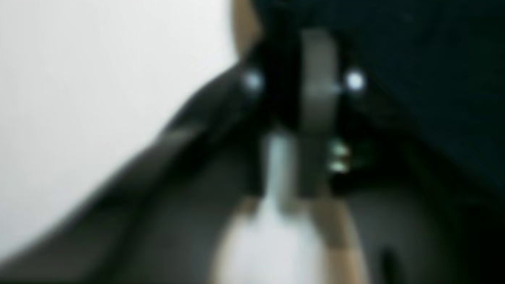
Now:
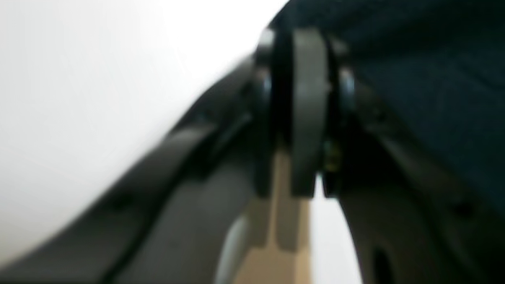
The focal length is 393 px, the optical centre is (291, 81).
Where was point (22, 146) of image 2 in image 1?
out of view
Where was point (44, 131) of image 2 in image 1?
out of view
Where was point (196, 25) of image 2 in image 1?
out of view
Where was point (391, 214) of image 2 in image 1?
on the gripper
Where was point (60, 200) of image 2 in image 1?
out of view
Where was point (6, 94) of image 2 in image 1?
out of view
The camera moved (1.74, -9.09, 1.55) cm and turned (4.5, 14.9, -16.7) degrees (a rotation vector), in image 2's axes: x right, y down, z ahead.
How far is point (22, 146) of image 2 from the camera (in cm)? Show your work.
In image 1: out of view, so can't triangulate
Depth by eye ≈ 10.9 cm
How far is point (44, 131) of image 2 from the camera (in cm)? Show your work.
In image 1: out of view, so can't triangulate
Depth by eye ≈ 11.0 cm
